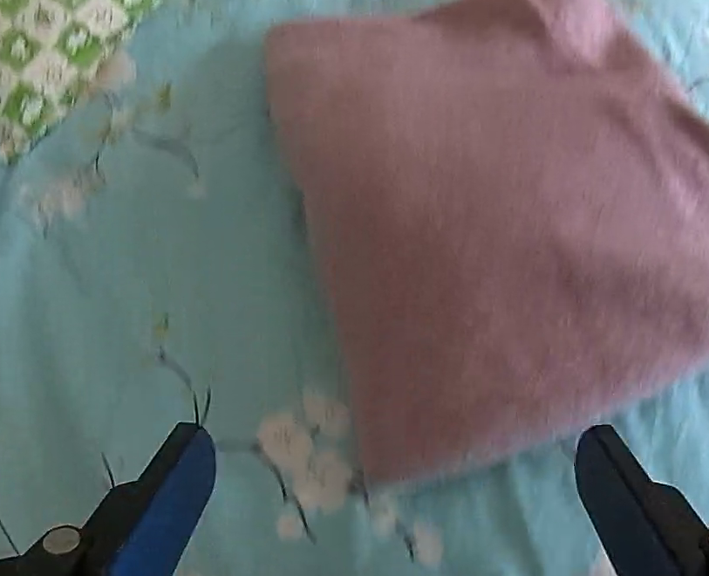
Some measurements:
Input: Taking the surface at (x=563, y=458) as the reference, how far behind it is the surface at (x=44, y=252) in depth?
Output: 4.6 inches
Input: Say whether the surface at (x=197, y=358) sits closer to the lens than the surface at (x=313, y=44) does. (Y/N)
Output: Y
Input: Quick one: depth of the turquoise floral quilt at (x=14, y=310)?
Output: 12.2 inches
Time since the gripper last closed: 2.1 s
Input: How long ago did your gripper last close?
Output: My gripper last closed 2.1 seconds ago.
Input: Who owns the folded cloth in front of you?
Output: I can't tell from a photo.
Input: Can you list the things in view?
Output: I can see a folded pink cloth, a turquoise floral fabric, a bit of green and white patterned material, and my two gripper fingers.
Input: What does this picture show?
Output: It shows a folded pink cloth lying on turquoise fabric printed with pale blossoms and dark branches, with my gripper's fingers at the bottom and a green and white patterned item in the top left corner.
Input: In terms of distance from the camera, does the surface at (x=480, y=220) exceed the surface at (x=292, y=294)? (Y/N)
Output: N
